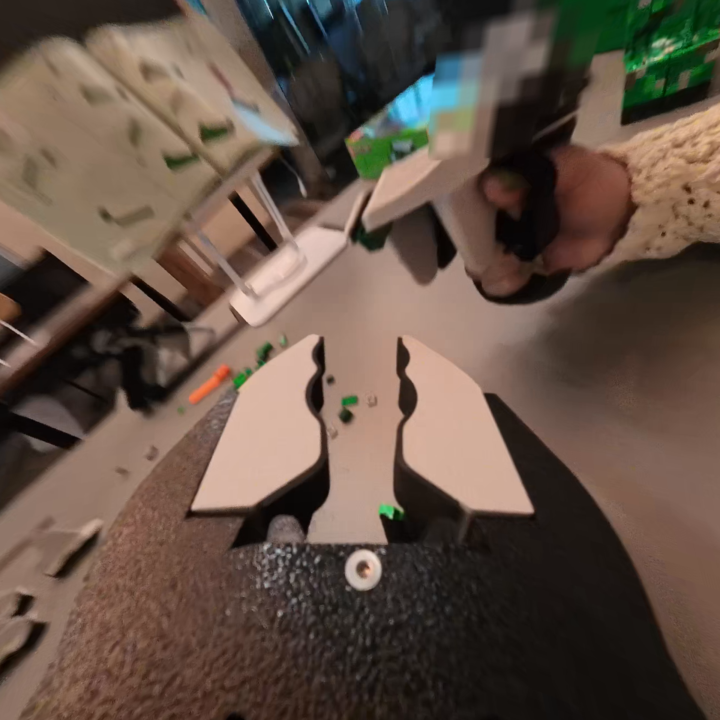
(1) Give me the range from the camera to pixel [327, 147]. No need to be exact.
Solution: Looks like 2.8 m.
(2) Depth of pixel [72, 368] from the viewer? No need to be exact.
Solution: The camera is 1.5 m from pixel [72, 368].
(3) Depth-wise, which is further back, the cream knit sleeve at pixel [678, 179] or pixel [57, 377]?
Solution: pixel [57, 377]
(4) which is nearer, pixel [581, 517] or pixel [239, 47]
Solution: Pixel [581, 517].
(5) How far away does pixel [78, 431] sit from the point where this was shot? No need to be exact.
Solution: I'd say 2.1 m.
(6) Has pixel [233, 457] got more than 0.03 m of space between it and the camera? True or false?
Solution: true
